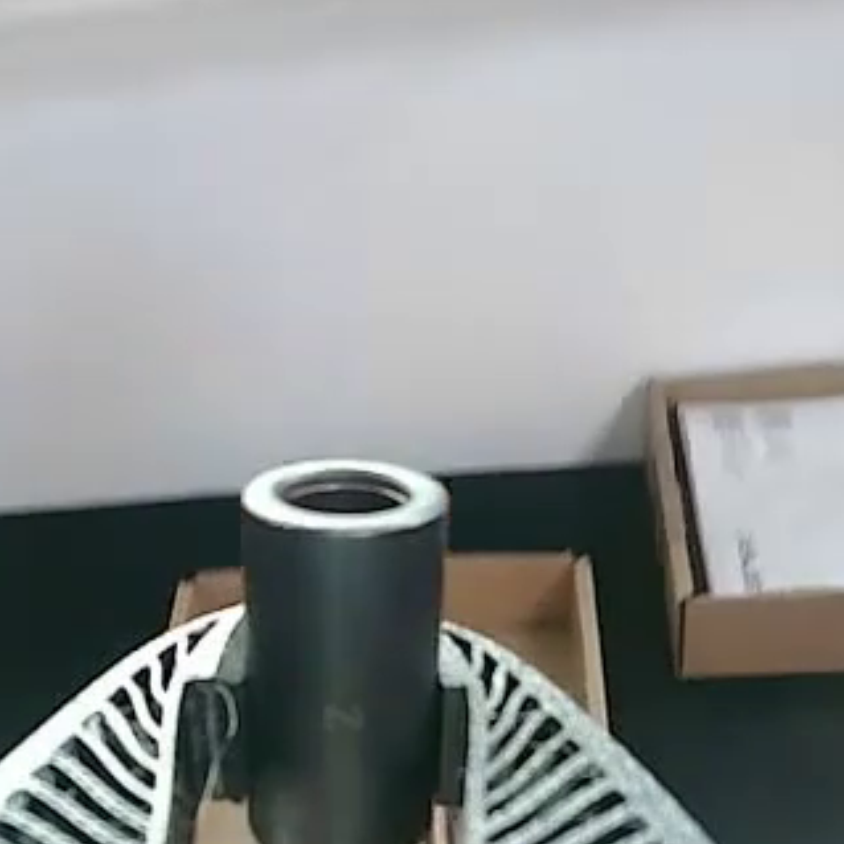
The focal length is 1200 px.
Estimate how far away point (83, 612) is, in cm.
49.7
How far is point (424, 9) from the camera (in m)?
0.362
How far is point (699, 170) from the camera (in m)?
0.401
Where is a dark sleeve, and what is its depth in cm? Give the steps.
Position in the image: (345, 572)
Opposite edges: (247, 666), (437, 666)
Apparent size = 437 - 247 = 190 px
True size ≈ 1.9 cm
Depth = focal length · true size / apparent size = 1200 · 1.9 / 190 = 12.0 cm
